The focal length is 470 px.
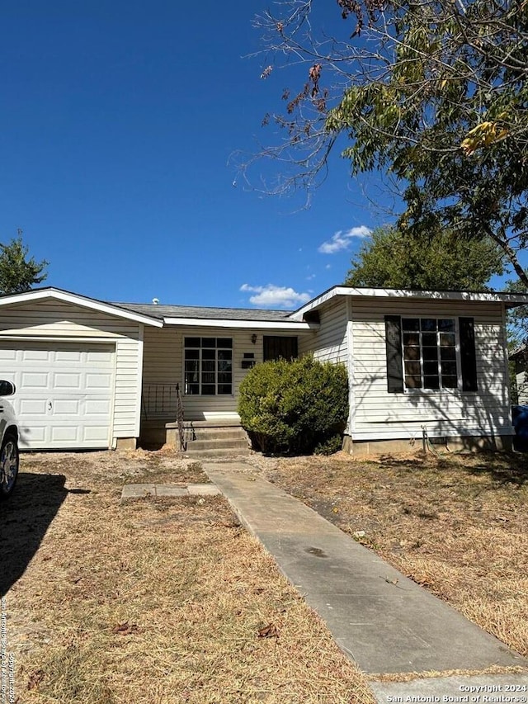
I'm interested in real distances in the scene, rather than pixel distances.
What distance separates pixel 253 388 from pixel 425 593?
6983 mm

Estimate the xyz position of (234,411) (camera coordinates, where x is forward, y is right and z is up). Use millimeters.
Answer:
(12641, -790, -1602)

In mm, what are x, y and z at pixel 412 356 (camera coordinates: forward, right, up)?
(10523, 3325, -93)

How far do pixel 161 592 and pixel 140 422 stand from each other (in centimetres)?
804

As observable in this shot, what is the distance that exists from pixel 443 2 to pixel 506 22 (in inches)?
61.0

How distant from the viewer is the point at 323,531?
486 centimetres

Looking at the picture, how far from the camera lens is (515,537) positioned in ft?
15.4

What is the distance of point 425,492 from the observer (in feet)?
22.1

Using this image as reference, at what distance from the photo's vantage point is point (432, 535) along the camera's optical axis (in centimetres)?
479

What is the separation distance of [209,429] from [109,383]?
254 cm

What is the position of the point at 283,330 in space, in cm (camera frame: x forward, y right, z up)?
(1234, 51, 56)

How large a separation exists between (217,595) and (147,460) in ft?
21.5

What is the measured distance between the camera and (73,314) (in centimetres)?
1019

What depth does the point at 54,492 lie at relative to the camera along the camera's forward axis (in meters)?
6.37

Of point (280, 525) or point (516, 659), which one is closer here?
point (516, 659)

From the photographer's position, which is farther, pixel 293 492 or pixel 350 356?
pixel 350 356

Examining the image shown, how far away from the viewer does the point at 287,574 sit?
3537 mm

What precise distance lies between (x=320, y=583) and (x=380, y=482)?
429 cm

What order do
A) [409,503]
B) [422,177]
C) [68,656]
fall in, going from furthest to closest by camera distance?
[422,177], [409,503], [68,656]

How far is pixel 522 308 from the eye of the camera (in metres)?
19.6

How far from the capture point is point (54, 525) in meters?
4.85

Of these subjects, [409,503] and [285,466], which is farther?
[285,466]

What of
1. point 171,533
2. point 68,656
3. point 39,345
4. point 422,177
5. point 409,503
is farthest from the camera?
point 39,345
